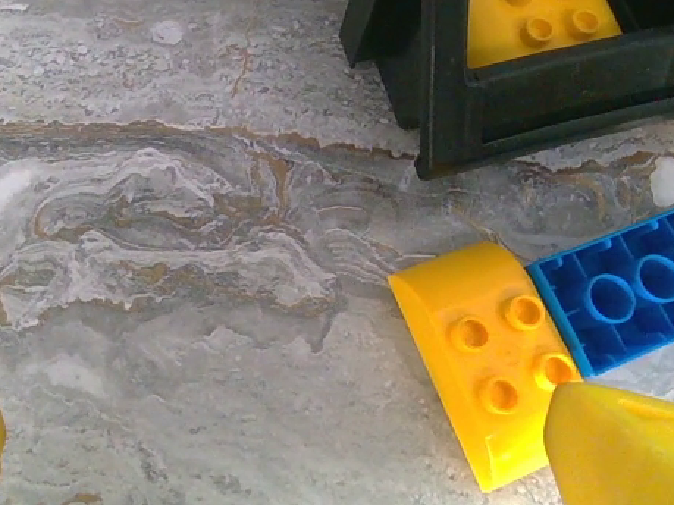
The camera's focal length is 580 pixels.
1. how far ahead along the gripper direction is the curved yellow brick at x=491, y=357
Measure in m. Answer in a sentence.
To be level with the curved yellow brick at x=491, y=357, the gripper must still advance 0.049 m.
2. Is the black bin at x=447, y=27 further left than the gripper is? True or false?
False.
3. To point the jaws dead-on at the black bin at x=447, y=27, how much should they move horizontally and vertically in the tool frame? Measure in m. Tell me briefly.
Go 0.041 m to the right and 0.051 m up.
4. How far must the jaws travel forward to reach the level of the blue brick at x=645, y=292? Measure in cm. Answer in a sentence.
Ignoring sideways offset, the blue brick at x=645, y=292 is ahead of the fingertips along the gripper's axis by 6.1 cm.
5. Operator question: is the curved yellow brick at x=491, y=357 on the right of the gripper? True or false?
True.
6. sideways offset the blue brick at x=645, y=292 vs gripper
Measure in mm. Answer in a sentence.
For the fingers to line up with the blue brick at x=645, y=292, the hand should shift 101 mm to the right.
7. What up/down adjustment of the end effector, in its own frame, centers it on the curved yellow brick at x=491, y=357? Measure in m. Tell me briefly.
Go 0.028 m down.
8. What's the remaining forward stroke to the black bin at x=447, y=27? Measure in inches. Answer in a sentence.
To be level with the black bin at x=447, y=27, the gripper must still advance 2.8 in.
